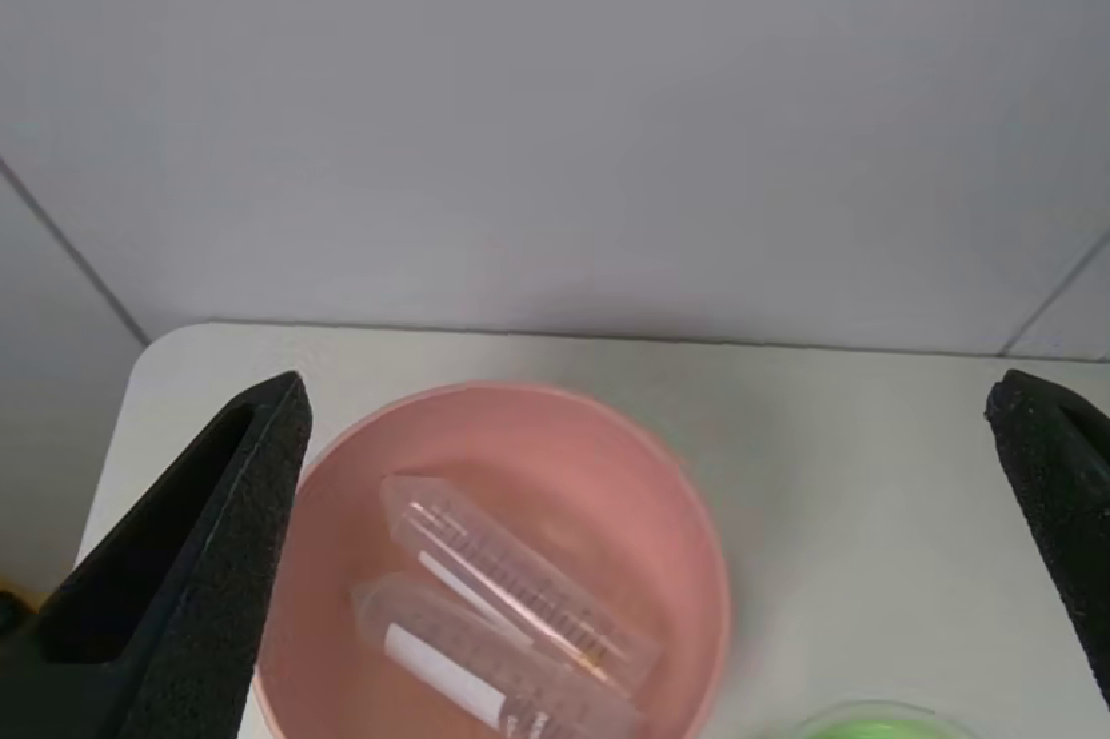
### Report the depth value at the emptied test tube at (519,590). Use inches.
About 13.0 inches

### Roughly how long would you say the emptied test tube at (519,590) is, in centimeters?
About 11.8 centimeters

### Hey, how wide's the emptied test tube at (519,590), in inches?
About 1.3 inches

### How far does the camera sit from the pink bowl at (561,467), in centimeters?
About 33.0 centimeters

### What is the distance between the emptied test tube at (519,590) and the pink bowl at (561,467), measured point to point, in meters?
About 0.049 meters

